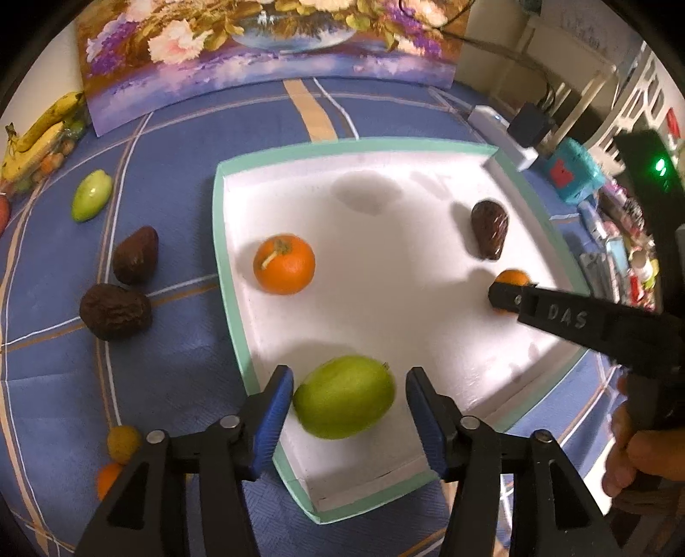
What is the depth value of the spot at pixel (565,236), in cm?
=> 24.6
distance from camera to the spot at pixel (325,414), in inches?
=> 4.0
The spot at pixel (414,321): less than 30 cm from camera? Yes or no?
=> Yes
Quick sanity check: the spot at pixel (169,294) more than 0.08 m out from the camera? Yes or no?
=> Yes
